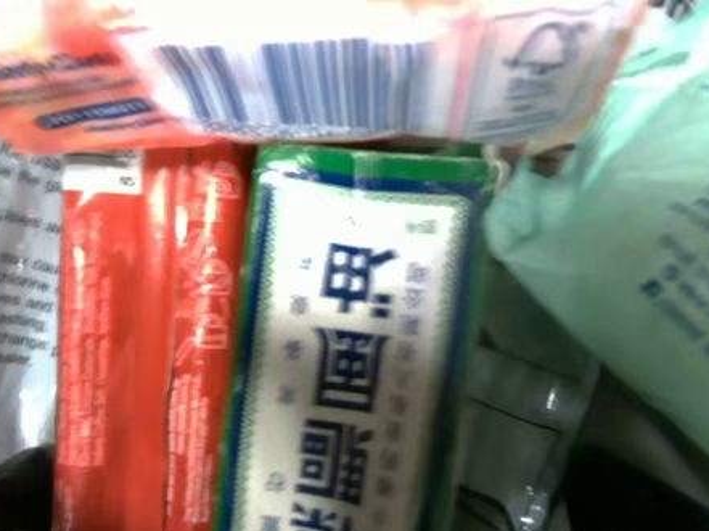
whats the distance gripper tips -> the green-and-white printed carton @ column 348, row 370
The distance from the fingertips to the green-and-white printed carton @ column 348, row 370 is 43 millimeters.
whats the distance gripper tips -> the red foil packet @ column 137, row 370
The distance from the fingertips to the red foil packet @ column 137, row 370 is 39 millimeters.
